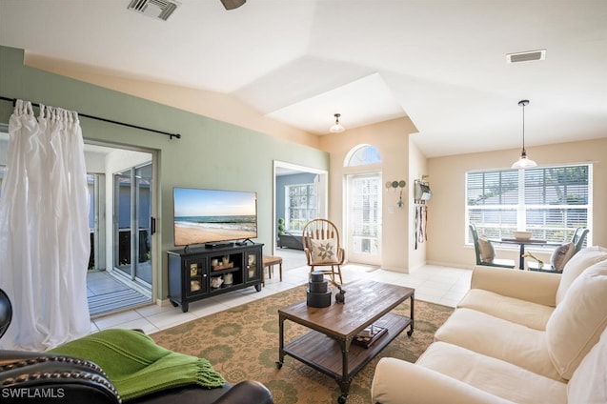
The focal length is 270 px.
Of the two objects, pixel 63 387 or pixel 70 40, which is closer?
pixel 63 387

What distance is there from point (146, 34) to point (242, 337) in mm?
3011

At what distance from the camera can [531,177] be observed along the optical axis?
490 centimetres

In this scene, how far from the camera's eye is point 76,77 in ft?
9.63

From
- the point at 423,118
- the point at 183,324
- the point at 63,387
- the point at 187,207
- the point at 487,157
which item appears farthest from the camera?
the point at 487,157

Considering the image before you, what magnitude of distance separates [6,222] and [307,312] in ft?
8.64

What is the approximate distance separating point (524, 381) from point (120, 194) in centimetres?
517

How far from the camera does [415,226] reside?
17.3 ft

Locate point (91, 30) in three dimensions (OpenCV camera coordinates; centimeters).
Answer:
(-188, -152, 236)

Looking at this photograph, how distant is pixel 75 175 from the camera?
8.43ft

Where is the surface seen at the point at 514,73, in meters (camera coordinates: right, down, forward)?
(2.37, -1.44, 2.98)

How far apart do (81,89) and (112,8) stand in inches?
40.3

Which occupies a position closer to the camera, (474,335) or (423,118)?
(474,335)

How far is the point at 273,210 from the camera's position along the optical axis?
188 inches

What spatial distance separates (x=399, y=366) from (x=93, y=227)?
214 inches

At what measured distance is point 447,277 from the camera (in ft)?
15.3

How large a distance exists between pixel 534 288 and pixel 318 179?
4.49 m

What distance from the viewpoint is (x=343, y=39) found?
2806mm

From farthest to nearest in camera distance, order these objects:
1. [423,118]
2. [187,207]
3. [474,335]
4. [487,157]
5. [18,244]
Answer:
[487,157] → [423,118] → [187,207] → [18,244] → [474,335]

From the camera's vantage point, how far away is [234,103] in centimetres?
445

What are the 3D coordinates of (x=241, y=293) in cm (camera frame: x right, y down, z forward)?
(-89, 132, 381)

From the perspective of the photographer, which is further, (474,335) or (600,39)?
(600,39)

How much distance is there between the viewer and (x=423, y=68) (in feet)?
10.3
